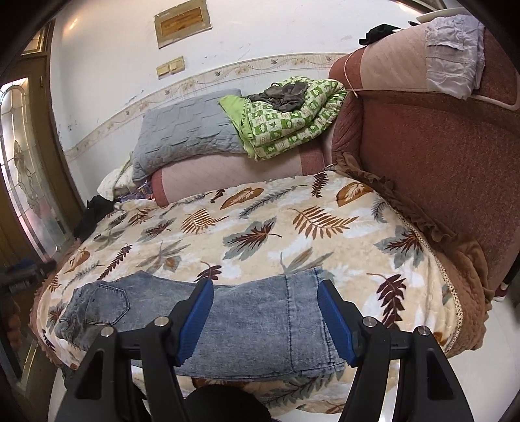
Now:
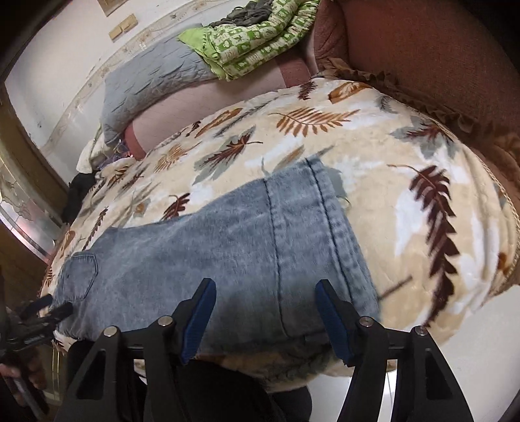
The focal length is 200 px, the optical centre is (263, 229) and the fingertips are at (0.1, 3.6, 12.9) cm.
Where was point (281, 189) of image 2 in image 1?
[295, 286]
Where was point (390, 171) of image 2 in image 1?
[366, 279]
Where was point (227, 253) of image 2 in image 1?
[256, 321]
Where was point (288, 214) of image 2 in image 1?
[299, 303]
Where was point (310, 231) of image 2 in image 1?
[310, 316]
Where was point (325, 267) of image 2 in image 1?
[317, 337]
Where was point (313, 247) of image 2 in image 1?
[311, 325]
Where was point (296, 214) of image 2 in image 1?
[303, 304]
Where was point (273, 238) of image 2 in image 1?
[288, 316]
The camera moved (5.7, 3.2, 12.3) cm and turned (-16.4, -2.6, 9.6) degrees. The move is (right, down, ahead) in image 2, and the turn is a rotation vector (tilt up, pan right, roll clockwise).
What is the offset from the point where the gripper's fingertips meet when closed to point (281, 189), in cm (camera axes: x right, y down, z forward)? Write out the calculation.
Same point in image 1: (295, 286)
Lens distortion: too large to triangulate
Estimated depth: about 20.6 cm
Right of the camera = (x - centre x) * depth / focal length = (281 - 263) * 20.6 / 200 = 1.9 cm
Down from the camera = (y - centre y) * depth / focal length = (189 - 229) * 20.6 / 200 = -4.1 cm
From the fingertips = (right, down, depth) - fingertips = (1.9, -4.1, 20.6) - (0.1, 3.6, 12.9) = (1.8, -7.7, 7.7) cm
If I closed now, would that point be between the fingertips? no
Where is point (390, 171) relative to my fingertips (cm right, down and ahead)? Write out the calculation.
Same point in image 1: (366, 279)
Lens distortion: too large to triangulate
Estimated depth: about 18.9 cm
Right of the camera: about 14.5 cm
Down from the camera: about -6.6 cm
From the fingertips = (right, down, depth) - fingertips = (14.5, -6.6, 18.9) - (0.1, 3.6, 12.9) = (14.4, -10.2, 6.0) cm
If I closed now, would that point be between the fingertips? no
